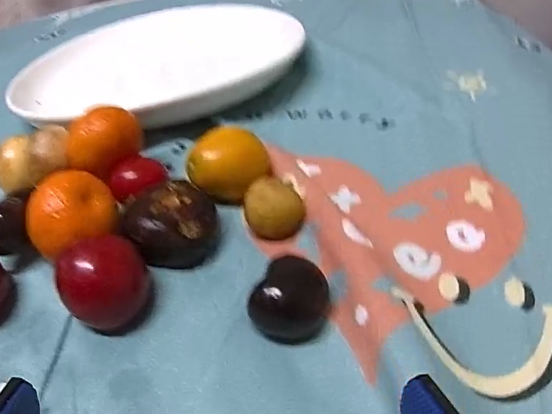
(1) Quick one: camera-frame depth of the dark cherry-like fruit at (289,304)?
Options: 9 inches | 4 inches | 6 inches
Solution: 6 inches
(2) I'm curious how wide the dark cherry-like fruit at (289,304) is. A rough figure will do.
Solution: 1 inch
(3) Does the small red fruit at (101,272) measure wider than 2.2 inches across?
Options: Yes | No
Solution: No
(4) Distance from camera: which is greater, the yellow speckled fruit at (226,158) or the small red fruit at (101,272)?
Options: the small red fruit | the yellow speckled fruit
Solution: the yellow speckled fruit
